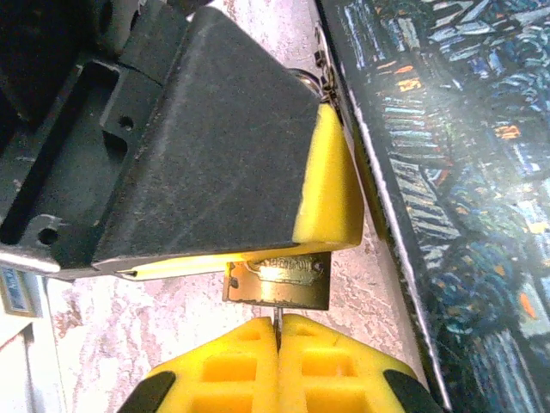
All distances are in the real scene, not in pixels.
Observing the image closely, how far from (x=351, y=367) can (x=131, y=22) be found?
0.088 metres

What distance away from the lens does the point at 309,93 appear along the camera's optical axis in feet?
0.251

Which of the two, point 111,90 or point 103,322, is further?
point 103,322

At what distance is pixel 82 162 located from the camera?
0.064 meters

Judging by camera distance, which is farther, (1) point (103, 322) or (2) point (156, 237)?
(1) point (103, 322)

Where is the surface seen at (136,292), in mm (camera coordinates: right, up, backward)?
(-75, -46, -179)

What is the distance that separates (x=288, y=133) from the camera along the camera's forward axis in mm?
72

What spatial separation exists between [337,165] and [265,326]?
43 millimetres

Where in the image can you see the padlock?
(278,282)

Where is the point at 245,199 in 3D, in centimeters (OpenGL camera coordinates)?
(-0.6, 0.1, -6.5)

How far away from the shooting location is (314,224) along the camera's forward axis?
0.070m

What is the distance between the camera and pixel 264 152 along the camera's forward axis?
0.069 meters

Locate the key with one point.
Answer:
(278, 314)

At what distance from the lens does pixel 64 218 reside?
0.060 meters

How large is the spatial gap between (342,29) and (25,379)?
0.226 m

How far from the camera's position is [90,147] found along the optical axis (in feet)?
0.213

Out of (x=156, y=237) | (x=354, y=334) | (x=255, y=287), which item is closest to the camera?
(x=156, y=237)

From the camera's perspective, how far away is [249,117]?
0.226ft
